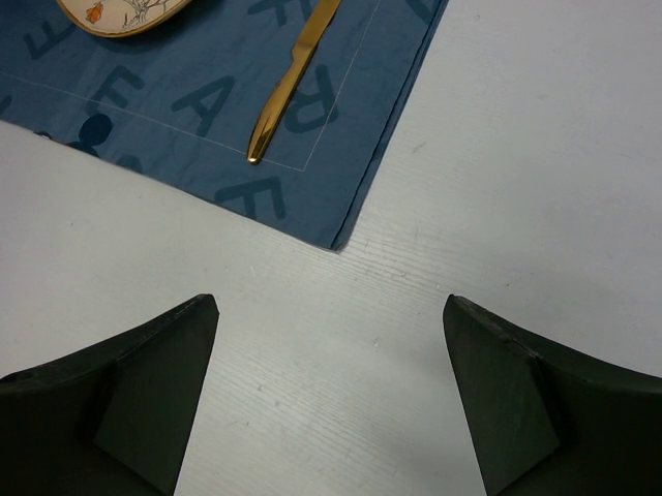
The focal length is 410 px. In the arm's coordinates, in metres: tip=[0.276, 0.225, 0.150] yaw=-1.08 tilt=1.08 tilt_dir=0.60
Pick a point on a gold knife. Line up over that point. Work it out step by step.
Gold knife: pixel (279, 98)
Spot straight below the gripper: (373, 317)
Gap right in the picture ~ -0.072 m
Gap up in the picture ~ 0.180 m
Picture right, in the arm's axes = (cos(yaw), sin(yaw)) = (cos(-1.08), sin(-1.08)) = (0.471, -0.882)
Picture up, in the arm's axes = (-sin(yaw), cos(yaw)) = (0.882, 0.471)
Move = gap right * picture right + gap up * picture up = -0.072 * (0.471, -0.882) + 0.180 * (0.882, 0.471) = (0.125, 0.148) m
New position = tip + move = (0.276, 0.225) + (0.125, 0.148) = (0.401, 0.373) m
Distance to move = sqrt(0.125**2 + 0.148**2) = 0.194 m
Lined up to begin with (within 0.02 m)? 0.194 >= 0.02, so no
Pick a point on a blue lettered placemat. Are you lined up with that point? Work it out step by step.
Blue lettered placemat: pixel (163, 102)
Spot straight below the gripper: (373, 317)
Gap right in the picture ~ -0.180 m
Gap up in the picture ~ 0.191 m
Picture right, in the arm's axes = (cos(yaw), sin(yaw)) = (cos(-1.08), sin(-1.08)) = (0.471, -0.882)
Picture up, in the arm's axes = (-sin(yaw), cos(yaw)) = (0.882, 0.471)
Move = gap right * picture right + gap up * picture up = -0.180 * (0.471, -0.882) + 0.191 * (0.882, 0.471) = (0.084, 0.249) m
New position = tip + move = (0.276, 0.225) + (0.084, 0.249) = (0.360, 0.474) m
Distance to move = sqrt(0.084**2 + 0.249**2) = 0.263 m
Lined up (within 0.02 m)? 0.263 >= 0.02, so no
